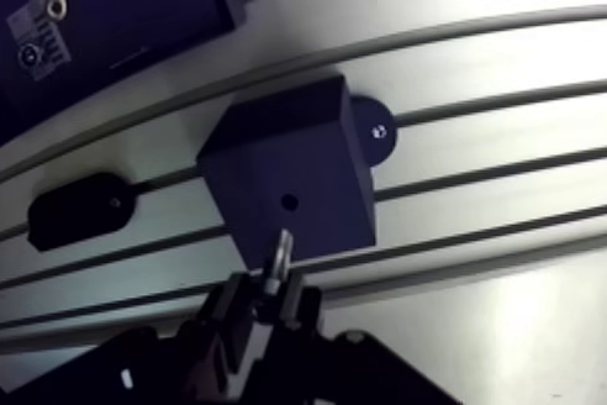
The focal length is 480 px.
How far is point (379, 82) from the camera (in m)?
0.267
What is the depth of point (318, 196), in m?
0.234
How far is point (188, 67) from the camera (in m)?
0.258
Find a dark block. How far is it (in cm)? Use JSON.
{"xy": [284, 169], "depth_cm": 22.5}
